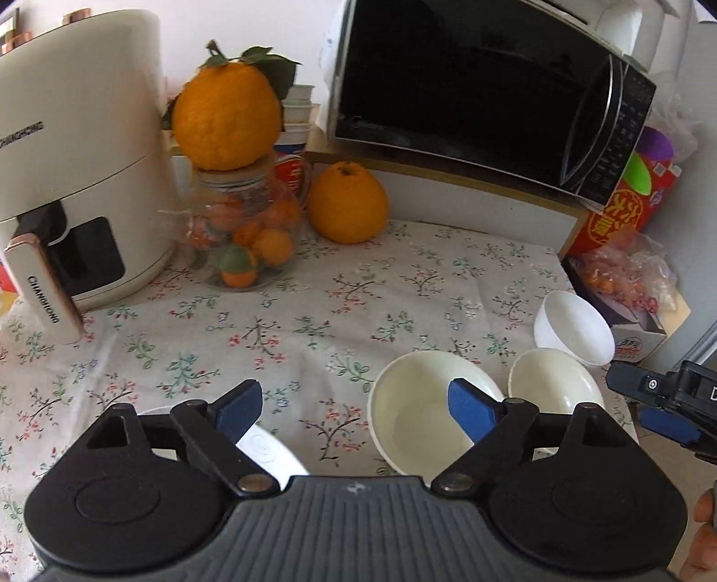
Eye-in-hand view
Tell me how far into the scene pixel x=571, y=83 sits, measured from the camera.
312 mm.
Please report the distance between the lens and pixel x=330, y=349.
301 mm.
Pixel x=376, y=494: less than 22 mm from camera?
No.
